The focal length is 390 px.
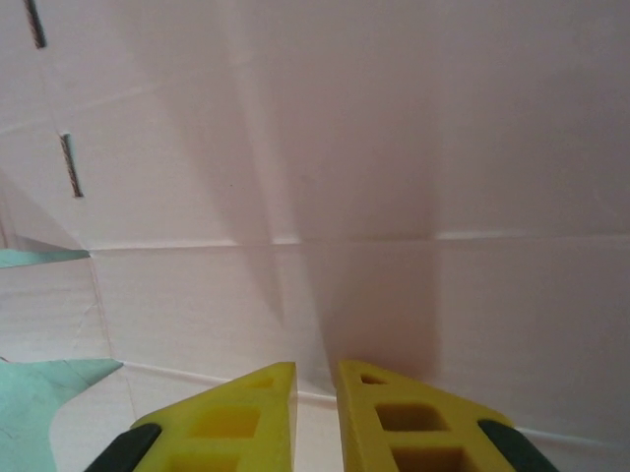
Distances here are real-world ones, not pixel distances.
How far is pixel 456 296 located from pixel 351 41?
5.6 centimetres

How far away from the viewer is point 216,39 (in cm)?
9.3

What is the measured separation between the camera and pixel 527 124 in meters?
0.067

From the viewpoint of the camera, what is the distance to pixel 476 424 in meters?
0.061

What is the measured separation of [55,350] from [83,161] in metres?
0.081

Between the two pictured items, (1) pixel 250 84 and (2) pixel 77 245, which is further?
(2) pixel 77 245

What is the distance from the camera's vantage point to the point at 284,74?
0.087 meters

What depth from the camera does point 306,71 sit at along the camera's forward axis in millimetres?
84

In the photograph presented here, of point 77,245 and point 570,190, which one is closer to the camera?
point 570,190

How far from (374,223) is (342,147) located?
0.018m

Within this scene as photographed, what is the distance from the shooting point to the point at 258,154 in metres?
0.093

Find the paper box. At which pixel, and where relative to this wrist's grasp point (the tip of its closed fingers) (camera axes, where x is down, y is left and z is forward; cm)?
(345,197), offset (-4.4, -0.6, -0.8)

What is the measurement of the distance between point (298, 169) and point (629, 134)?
6.1 cm

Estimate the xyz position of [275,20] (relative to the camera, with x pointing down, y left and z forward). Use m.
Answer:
(-0.048, 0.008, 0.085)

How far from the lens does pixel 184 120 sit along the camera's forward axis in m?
0.102

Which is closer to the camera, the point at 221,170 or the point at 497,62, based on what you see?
the point at 497,62

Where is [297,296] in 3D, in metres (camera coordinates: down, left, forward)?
(0.015, 0.003, 0.098)

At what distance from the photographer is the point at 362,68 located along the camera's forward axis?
3.09 inches
